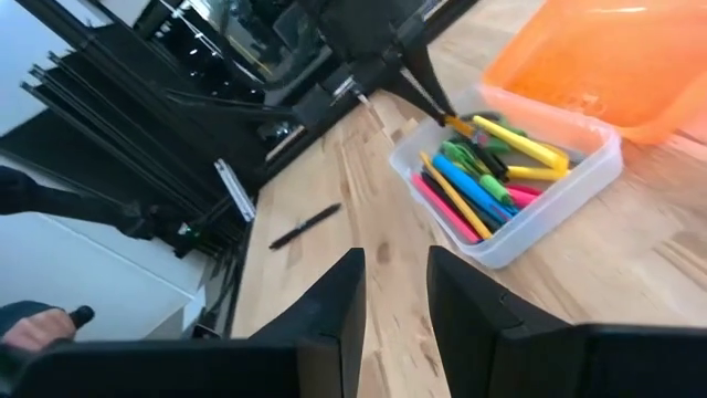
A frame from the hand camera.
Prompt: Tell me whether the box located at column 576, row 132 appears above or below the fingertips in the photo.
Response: above

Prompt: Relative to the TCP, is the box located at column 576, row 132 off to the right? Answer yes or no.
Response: yes

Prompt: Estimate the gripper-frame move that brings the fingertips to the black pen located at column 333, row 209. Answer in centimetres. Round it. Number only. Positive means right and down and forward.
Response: -5, 14, 38

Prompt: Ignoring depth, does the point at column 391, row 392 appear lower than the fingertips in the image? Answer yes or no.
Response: yes

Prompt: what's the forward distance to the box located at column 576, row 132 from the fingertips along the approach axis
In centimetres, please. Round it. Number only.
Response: 18

